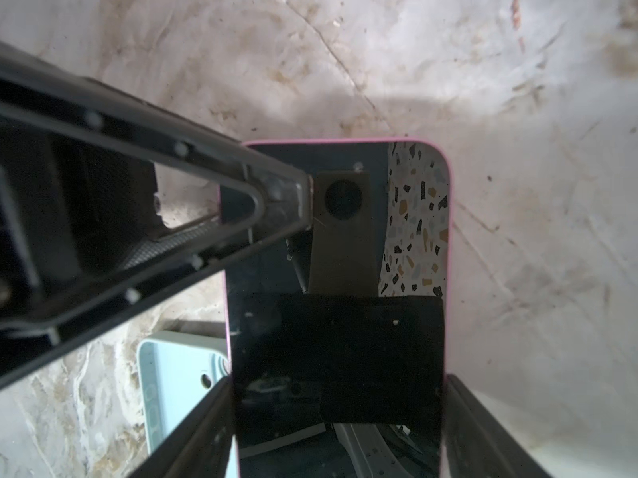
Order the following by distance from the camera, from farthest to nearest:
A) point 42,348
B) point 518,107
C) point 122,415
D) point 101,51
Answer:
point 122,415, point 101,51, point 518,107, point 42,348

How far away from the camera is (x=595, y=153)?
7.6cm

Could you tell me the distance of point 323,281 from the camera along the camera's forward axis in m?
0.085

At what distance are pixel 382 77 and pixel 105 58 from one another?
16.1 centimetres

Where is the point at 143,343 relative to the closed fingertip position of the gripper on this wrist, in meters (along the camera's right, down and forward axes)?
(-0.104, 0.005, 0.065)

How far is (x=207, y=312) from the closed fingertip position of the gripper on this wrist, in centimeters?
8.7

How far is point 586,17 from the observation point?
0.242 ft

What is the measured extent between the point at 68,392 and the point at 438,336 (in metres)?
0.267

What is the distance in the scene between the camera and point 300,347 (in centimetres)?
8.8

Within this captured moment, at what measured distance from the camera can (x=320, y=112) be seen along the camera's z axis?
0.111m

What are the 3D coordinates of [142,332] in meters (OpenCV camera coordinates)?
(-0.105, 0.053, 0.172)

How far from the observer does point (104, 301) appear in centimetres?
6.5

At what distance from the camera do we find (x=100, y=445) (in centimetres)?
20.3

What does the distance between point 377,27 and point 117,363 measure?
0.755ft

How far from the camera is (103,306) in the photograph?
65 mm

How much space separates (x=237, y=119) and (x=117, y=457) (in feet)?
0.744

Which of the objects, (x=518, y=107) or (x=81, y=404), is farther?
(x=81, y=404)

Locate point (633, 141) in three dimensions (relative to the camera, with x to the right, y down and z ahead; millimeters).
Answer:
(94, -27, 72)

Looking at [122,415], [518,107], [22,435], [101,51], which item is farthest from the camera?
[22,435]

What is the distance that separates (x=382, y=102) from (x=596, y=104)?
0.217 ft

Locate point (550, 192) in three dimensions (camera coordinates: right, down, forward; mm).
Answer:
(76, -14, 82)

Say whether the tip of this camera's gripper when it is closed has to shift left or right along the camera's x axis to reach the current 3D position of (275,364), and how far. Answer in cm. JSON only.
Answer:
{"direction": "left", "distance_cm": 2.0}

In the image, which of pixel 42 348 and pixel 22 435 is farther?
pixel 22 435

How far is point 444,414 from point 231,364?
7.2cm

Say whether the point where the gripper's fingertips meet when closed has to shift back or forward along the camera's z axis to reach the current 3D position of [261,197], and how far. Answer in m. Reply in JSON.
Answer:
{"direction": "back", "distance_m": 0.024}

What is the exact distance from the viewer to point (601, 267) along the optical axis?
7.8cm

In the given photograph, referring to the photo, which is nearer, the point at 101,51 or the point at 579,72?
the point at 579,72
